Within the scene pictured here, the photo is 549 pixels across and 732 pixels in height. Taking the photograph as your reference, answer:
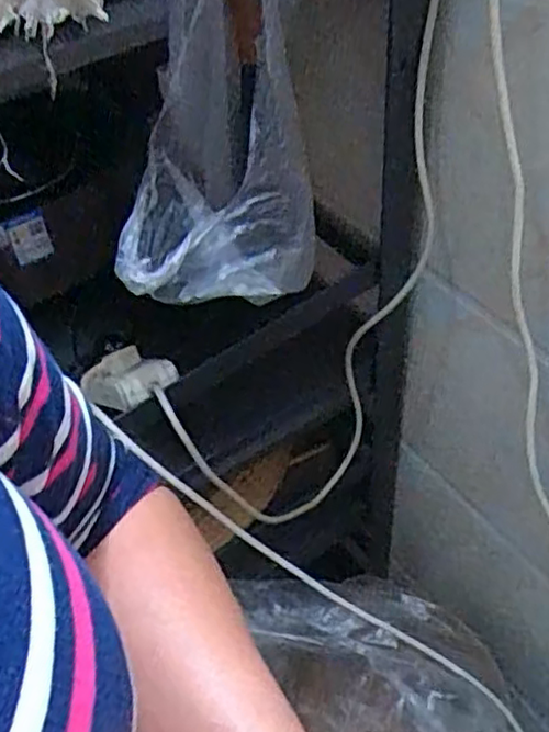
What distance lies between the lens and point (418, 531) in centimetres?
104.5

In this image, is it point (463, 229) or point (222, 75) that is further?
point (463, 229)

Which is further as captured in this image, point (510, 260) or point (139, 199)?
point (510, 260)

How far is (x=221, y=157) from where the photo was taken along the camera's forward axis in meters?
0.526

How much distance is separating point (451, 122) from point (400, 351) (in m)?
0.328

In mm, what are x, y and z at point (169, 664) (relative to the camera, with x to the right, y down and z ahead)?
(-41, 116, 297)

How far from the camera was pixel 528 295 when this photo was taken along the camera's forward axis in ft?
2.200

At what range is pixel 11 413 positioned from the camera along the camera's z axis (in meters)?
0.248

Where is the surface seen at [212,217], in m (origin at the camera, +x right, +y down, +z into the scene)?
(-0.042, -0.101, 0.511)

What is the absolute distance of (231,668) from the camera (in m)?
0.300

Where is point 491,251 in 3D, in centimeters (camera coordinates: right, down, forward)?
(19.4, -10.2, 68.1)

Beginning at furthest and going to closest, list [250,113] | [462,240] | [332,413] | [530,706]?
1. [530,706]
2. [332,413]
3. [462,240]
4. [250,113]

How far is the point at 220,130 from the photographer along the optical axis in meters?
0.514

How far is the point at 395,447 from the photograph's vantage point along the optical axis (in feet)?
3.270

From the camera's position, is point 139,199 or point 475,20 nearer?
point 139,199

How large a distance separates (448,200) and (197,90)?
0.925 feet

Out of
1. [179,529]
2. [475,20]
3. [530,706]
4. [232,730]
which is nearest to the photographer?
[232,730]

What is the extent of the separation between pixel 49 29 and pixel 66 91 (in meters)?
0.043

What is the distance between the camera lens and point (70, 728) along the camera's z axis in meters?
0.175

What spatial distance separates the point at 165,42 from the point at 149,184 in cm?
9.0

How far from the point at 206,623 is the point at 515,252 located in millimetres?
466

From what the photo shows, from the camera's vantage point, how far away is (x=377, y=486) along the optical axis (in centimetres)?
104.5

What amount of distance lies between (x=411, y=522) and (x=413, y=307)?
0.362m
